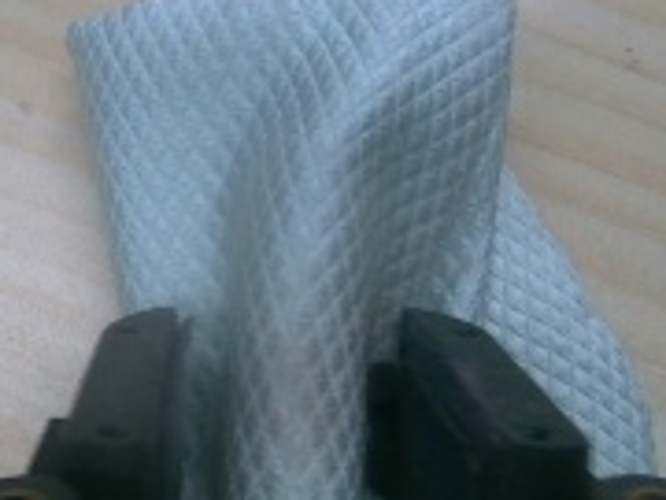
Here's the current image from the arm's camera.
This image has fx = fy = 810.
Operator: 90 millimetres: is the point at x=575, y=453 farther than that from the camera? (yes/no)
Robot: no
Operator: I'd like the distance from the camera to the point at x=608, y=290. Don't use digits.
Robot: one hundred thirty millimetres
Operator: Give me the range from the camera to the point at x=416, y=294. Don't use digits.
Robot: ninety-eight millimetres
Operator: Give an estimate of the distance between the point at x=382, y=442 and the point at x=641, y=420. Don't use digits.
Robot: forty millimetres
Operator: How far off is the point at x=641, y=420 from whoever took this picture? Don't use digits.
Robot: one hundred eight millimetres
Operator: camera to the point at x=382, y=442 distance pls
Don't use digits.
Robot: eighty-seven millimetres
